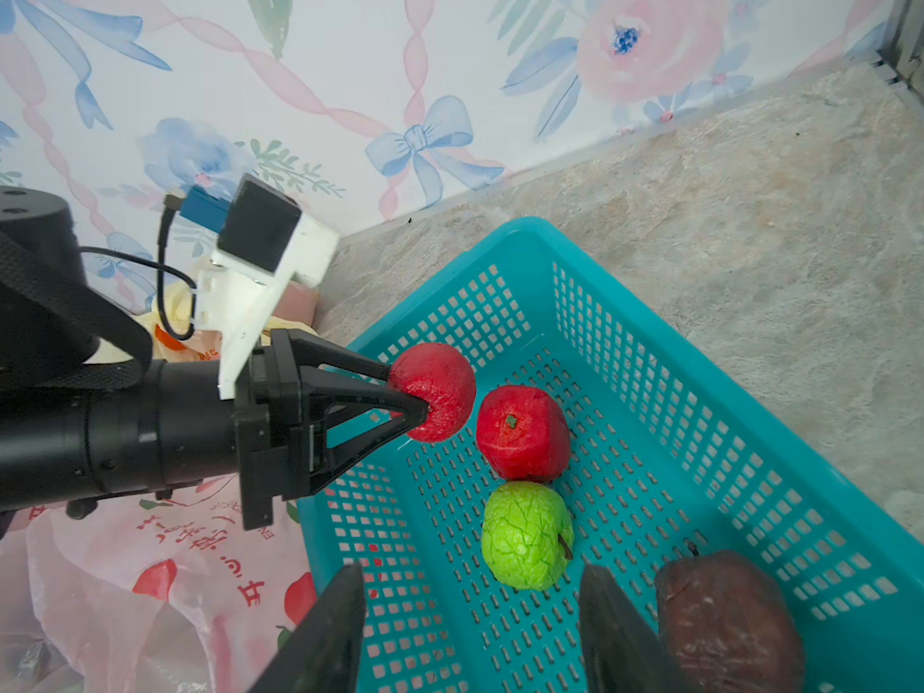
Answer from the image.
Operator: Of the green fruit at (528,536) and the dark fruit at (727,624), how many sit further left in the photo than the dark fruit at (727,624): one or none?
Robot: One.
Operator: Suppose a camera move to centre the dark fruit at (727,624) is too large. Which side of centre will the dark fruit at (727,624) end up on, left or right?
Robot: Left.
